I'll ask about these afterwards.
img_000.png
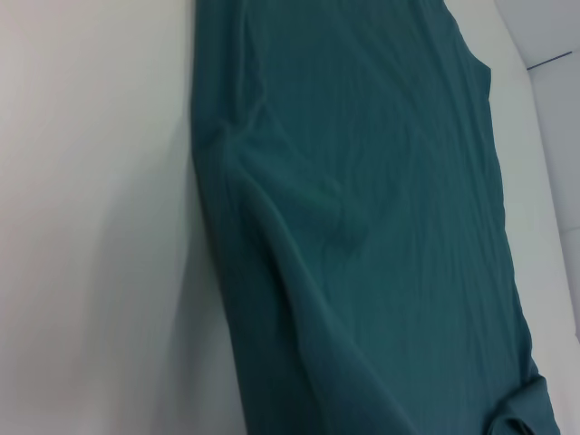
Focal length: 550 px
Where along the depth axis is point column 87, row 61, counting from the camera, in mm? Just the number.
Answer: 203
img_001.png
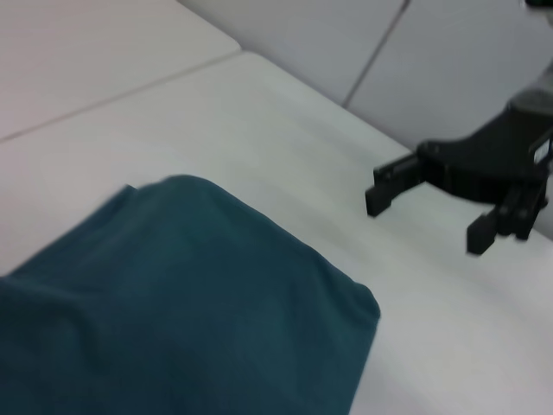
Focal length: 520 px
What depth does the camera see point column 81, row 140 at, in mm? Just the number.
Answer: 485
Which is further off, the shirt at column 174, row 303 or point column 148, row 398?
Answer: shirt at column 174, row 303
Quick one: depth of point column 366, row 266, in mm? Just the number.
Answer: 528
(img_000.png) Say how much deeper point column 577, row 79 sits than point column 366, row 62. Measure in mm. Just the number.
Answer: 660
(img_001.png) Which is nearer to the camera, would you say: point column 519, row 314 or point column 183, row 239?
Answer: point column 183, row 239
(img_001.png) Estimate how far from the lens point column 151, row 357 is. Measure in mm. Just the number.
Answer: 349
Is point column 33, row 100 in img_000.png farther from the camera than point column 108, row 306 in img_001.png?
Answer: No.
